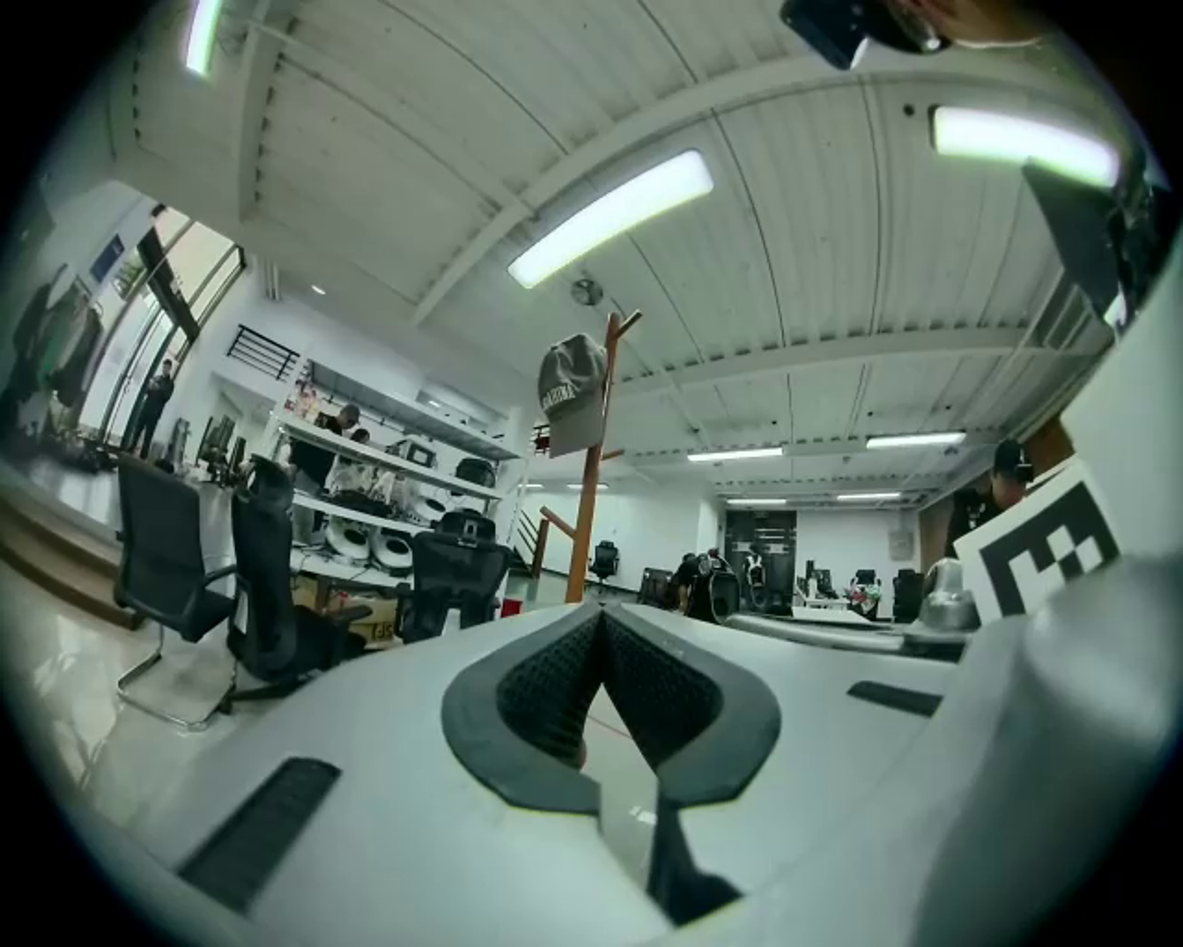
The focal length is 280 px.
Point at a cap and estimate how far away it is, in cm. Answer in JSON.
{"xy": [573, 372], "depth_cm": 49.4}
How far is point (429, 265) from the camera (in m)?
1.587
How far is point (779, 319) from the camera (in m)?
1.595
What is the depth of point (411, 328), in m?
2.023
